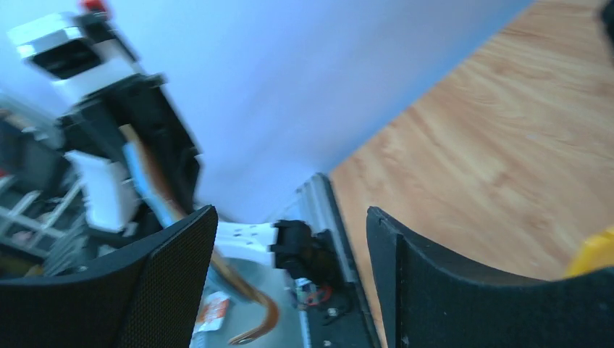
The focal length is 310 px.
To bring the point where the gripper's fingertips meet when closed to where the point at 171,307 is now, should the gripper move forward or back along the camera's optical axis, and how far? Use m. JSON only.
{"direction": "back", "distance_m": 0.050}

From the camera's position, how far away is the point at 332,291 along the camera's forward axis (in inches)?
22.92

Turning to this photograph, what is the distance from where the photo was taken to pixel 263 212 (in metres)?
0.919

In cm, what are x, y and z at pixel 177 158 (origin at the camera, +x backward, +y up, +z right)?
(-28.2, 1.3, -11.5)

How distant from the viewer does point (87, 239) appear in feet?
1.696

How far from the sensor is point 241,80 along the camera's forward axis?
697 millimetres

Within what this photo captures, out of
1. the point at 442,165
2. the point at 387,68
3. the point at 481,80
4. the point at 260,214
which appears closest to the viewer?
the point at 442,165

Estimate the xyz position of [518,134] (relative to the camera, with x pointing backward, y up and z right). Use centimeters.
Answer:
(-49.9, 6.1, 34.6)

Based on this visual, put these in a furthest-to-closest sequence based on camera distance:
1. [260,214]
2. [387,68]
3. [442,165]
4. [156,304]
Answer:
1. [260,214]
2. [387,68]
3. [442,165]
4. [156,304]

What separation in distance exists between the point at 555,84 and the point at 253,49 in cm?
55.7

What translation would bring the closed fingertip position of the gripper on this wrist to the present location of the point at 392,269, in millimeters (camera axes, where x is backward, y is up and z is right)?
(43, -13, 36)

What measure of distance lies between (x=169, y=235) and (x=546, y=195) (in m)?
0.488

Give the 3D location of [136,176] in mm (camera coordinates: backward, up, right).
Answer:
(-249, -3, -135)

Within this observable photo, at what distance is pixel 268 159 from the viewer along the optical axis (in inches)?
32.32

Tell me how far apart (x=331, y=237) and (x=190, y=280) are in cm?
58.1

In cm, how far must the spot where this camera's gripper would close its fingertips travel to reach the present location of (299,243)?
39.8

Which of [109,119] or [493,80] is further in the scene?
[493,80]

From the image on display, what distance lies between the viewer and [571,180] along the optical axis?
0.406 metres

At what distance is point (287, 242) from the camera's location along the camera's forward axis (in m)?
0.537

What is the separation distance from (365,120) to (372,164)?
0.129 m

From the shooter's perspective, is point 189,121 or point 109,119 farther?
point 189,121

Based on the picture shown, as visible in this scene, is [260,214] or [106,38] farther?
[260,214]

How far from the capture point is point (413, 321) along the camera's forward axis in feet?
0.284

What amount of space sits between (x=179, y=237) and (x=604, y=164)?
51.0 centimetres

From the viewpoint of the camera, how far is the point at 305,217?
2.592 ft

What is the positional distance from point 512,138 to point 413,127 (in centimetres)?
21.8

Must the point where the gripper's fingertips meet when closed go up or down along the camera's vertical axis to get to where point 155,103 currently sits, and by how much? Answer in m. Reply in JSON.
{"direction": "up", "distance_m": 0.077}
